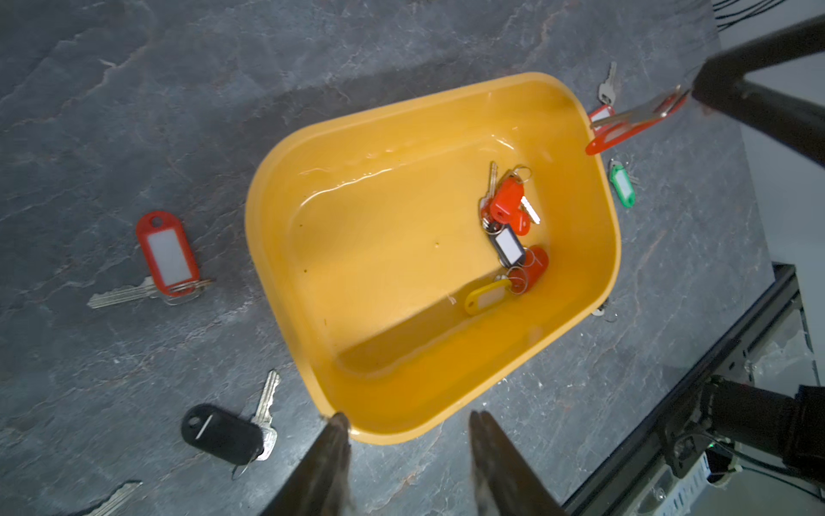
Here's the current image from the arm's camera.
[INFO] gripper approach distance the black-tagged key located at (230, 437): 5.1 centimetres
[INFO] shift to point the gripper at the red-tagged key located at (505, 203): right: 8.3 centimetres, up: 1.6 centimetres
[INFO] approach-axis distance from the fingertips to the red-tagged key located at (505, 203): 18.2 centimetres
[INFO] in-plane offset from the tool axis to the black-tagged key located at (230, 437): left: 11.1 centimetres, down: 8.5 centimetres
